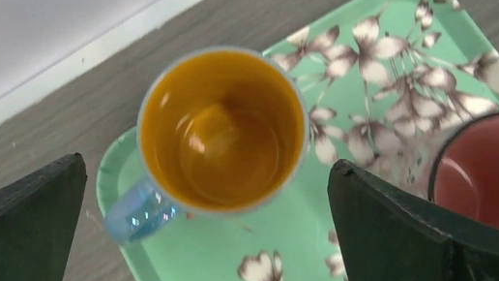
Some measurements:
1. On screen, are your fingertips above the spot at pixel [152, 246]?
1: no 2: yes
2
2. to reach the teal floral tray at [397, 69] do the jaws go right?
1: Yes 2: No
1
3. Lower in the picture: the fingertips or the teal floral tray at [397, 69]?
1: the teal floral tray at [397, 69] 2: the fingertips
2
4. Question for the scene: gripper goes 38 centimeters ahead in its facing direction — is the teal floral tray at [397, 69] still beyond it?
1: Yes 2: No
2
